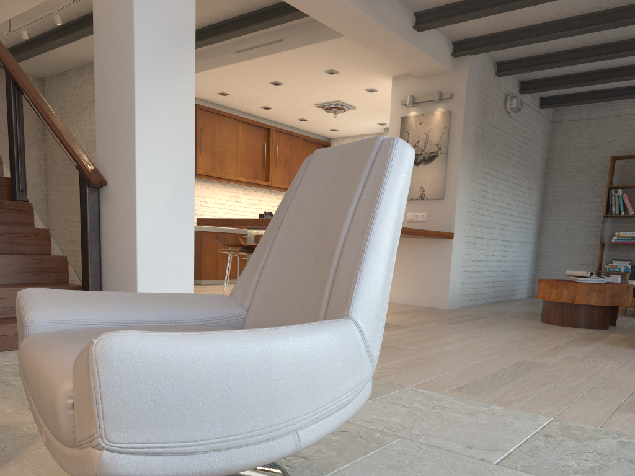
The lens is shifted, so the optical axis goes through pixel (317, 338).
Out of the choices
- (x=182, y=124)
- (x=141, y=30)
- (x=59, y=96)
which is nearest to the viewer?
(x=141, y=30)

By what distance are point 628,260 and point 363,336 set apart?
811 cm

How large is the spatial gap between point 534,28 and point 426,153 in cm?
164

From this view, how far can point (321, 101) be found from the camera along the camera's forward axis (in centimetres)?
801

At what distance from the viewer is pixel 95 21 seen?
3374 millimetres

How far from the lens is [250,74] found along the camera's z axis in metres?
6.90

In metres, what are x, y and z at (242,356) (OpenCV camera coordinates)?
(-0.14, 0.03, 0.98)

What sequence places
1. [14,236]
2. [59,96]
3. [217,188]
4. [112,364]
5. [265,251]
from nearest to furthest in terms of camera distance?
[112,364], [265,251], [14,236], [59,96], [217,188]

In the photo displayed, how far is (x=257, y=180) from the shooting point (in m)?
9.30

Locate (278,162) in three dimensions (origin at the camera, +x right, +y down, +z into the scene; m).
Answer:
(-0.69, -3.16, 9.69)

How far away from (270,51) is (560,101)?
453 centimetres

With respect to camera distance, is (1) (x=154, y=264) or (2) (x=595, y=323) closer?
(1) (x=154, y=264)

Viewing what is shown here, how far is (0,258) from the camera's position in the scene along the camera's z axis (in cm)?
353

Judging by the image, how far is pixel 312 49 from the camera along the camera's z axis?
594 cm

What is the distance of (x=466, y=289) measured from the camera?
275 inches

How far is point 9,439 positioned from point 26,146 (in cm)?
299

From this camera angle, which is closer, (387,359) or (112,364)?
(112,364)

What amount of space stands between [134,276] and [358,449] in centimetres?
214

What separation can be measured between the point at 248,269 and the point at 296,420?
84 cm

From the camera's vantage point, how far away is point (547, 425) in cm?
223

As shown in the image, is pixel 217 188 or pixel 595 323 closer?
pixel 595 323

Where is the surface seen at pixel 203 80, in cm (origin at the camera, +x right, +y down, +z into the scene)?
(-152, -346, 723)

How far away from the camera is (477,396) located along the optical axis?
2.63m
